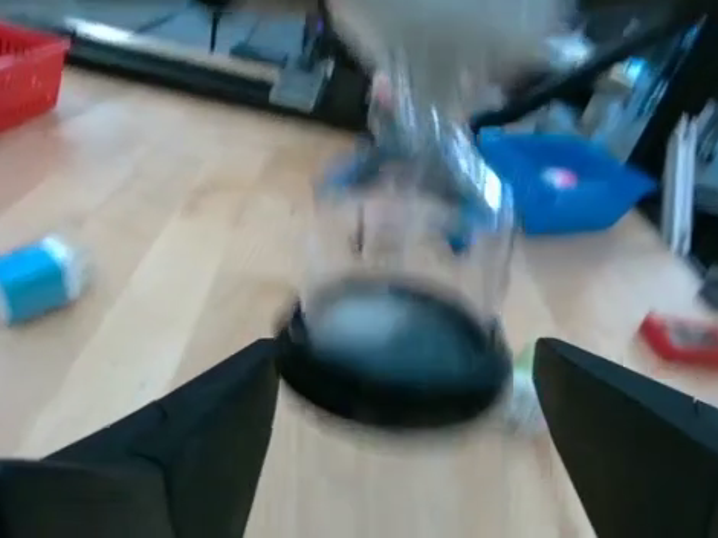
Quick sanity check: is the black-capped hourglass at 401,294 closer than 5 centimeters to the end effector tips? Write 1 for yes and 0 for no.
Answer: 1
